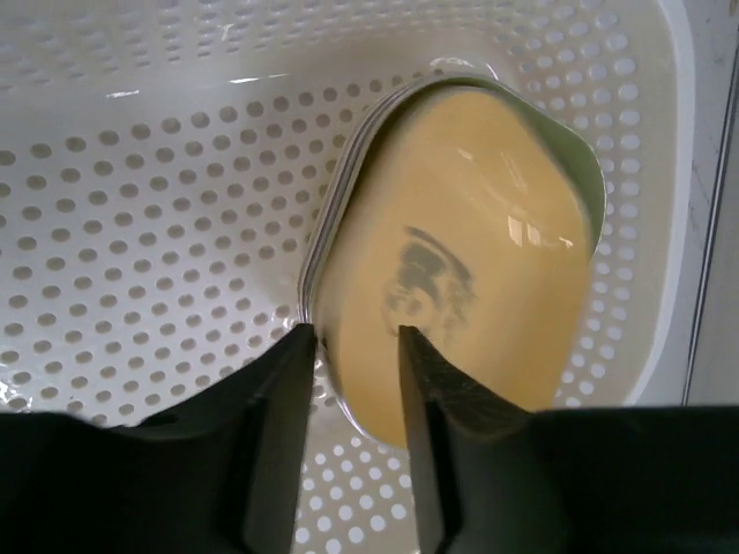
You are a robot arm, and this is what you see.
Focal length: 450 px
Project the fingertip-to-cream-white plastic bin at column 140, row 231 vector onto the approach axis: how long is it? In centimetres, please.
5.6 cm more.
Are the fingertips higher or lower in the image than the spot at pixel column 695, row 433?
The fingertips are higher in the image.
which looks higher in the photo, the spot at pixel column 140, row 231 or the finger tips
The spot at pixel column 140, row 231 is higher in the photo.
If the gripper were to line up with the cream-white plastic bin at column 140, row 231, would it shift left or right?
Left, no doubt.
